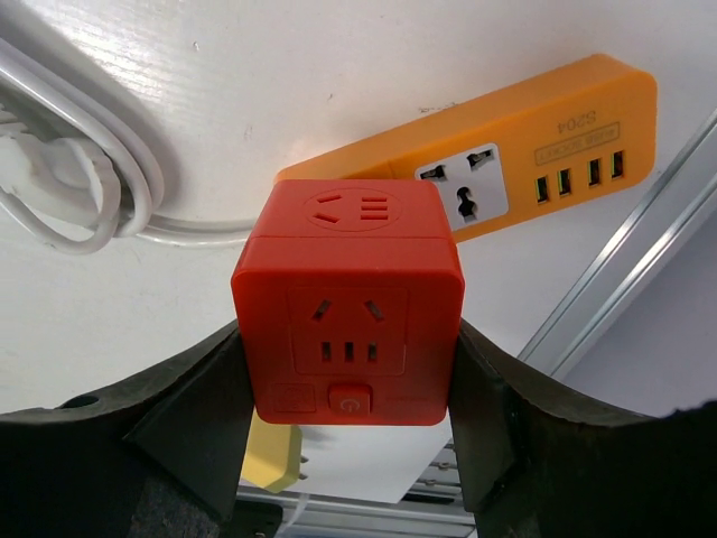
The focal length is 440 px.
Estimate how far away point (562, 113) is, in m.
0.17
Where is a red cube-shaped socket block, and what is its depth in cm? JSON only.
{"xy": [347, 280], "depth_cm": 10.7}
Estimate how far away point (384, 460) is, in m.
0.36
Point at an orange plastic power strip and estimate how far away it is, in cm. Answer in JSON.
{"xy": [561, 139], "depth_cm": 17.1}
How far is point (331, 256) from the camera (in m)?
0.11
